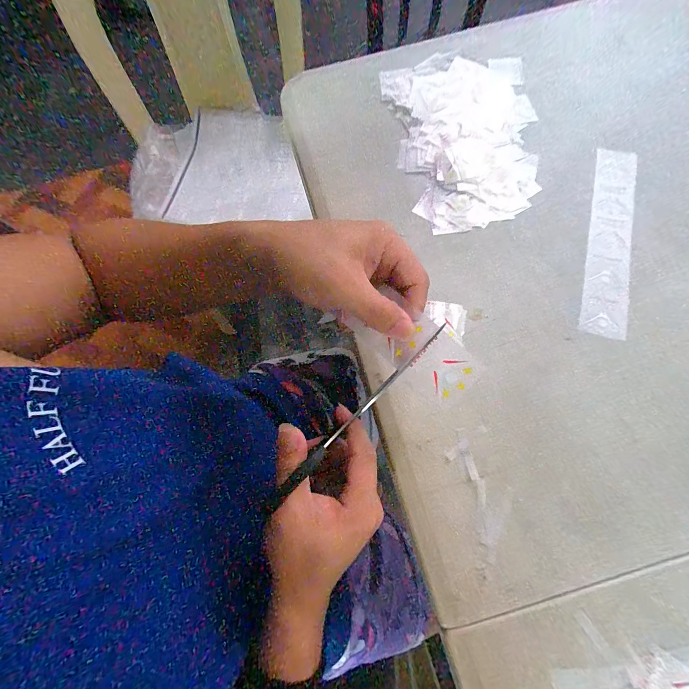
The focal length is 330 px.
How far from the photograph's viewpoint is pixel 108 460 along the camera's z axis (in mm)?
216

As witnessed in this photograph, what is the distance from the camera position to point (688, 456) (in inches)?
10.74

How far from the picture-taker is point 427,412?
290 mm

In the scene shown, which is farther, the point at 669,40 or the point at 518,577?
the point at 669,40

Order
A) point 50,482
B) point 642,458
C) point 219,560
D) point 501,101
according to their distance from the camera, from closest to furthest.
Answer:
point 50,482 < point 219,560 < point 642,458 < point 501,101

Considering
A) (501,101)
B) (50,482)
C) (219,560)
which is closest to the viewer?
(50,482)

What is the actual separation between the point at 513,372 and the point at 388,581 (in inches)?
12.20

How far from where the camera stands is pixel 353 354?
0.266 metres

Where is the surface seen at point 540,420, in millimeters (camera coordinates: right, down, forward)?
(169, 65, 287)

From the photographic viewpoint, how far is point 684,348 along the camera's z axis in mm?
297

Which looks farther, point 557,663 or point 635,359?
point 635,359

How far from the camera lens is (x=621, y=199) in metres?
0.354

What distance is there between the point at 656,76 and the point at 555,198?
227 mm

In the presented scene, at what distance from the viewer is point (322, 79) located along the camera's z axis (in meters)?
0.460

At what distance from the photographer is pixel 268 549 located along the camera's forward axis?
0.249 m

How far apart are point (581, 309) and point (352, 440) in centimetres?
25.2

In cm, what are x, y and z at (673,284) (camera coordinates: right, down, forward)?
(31.6, -5.7, 32.1)

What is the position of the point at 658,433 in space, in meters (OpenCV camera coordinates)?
(0.262, 0.074, 0.278)

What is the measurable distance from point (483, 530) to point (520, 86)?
49.7 cm

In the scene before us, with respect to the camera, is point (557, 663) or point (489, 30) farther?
point (489, 30)

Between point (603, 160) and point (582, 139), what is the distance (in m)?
0.035

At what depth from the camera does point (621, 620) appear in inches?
9.67

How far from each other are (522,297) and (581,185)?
6.15 inches
